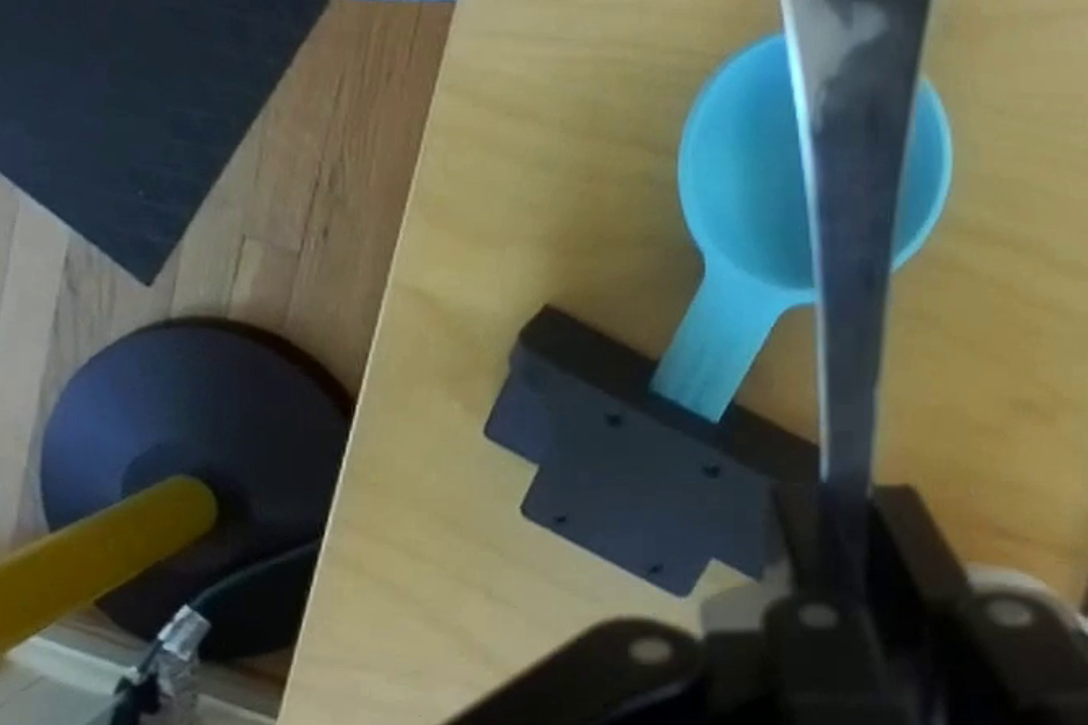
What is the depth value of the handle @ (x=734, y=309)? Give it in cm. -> roughly 32.8 centimetres
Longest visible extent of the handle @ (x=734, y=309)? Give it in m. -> roughly 0.040 metres
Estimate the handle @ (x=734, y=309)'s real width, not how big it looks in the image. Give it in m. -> roughly 0.022 metres
